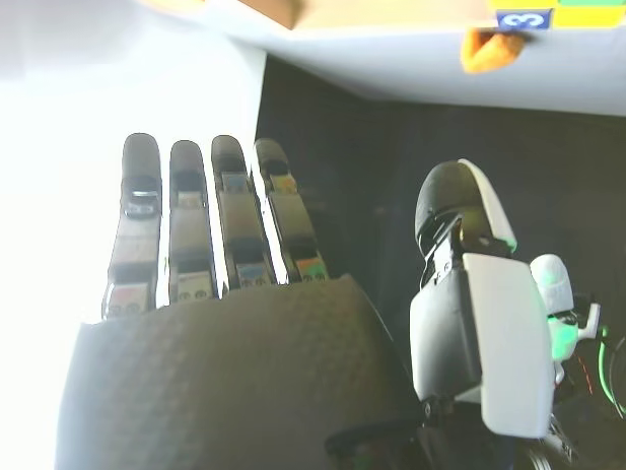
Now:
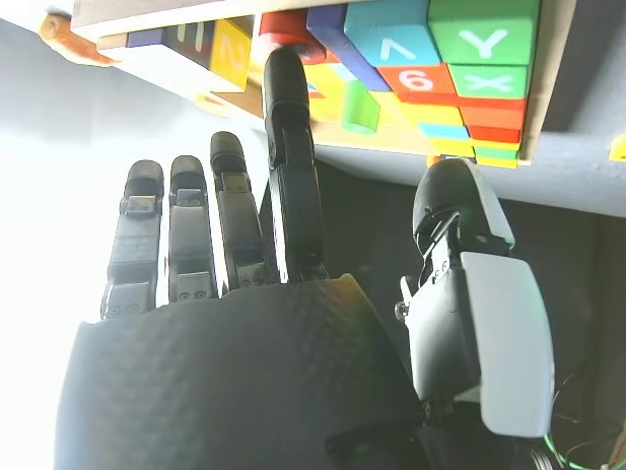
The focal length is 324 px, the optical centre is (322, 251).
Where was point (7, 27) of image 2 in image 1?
out of view
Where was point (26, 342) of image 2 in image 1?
[8, 320]
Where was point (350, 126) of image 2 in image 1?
out of view
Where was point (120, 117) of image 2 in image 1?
[58, 36]
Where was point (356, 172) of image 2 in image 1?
[368, 92]
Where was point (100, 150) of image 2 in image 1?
[43, 84]
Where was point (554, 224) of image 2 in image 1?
[610, 136]
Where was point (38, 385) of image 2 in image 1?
[33, 363]
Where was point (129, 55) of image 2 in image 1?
out of view
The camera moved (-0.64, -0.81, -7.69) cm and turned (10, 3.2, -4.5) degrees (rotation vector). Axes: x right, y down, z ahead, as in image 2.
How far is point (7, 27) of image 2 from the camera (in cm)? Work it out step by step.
Same point in image 1: out of view, so can't triangulate
Estimated depth ≈ 29.7 cm
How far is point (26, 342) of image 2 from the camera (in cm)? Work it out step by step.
Same point in image 1: (8, 320)
Lens distortion: too large to triangulate
Estimated depth ≈ 37.3 cm
